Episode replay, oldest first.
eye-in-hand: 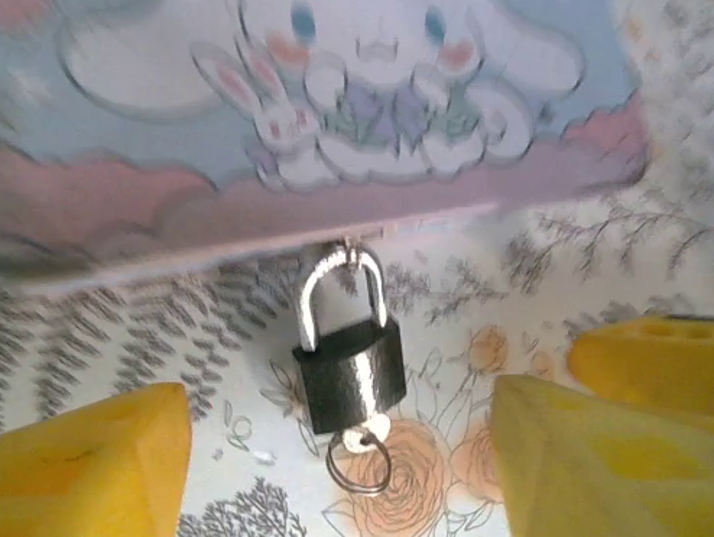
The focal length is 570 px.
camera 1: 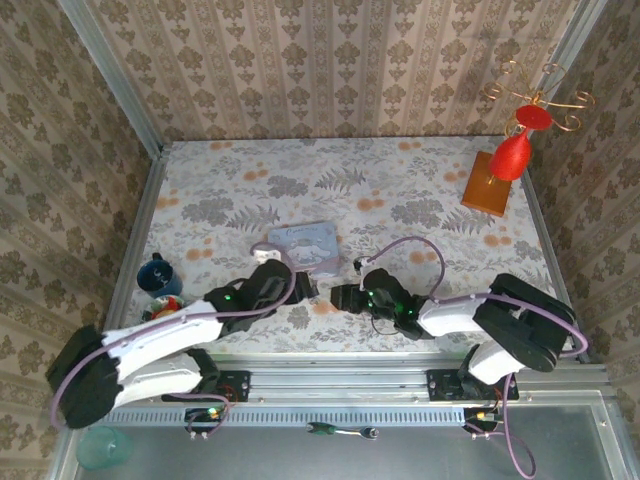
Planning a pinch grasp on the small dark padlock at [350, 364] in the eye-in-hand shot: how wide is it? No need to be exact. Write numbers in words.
thirty-two millimetres
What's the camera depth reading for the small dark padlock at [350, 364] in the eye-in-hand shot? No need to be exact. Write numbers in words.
one hundred fifty-seven millimetres
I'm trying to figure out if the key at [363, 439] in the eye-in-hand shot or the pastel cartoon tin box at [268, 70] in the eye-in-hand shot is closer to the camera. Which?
the pastel cartoon tin box
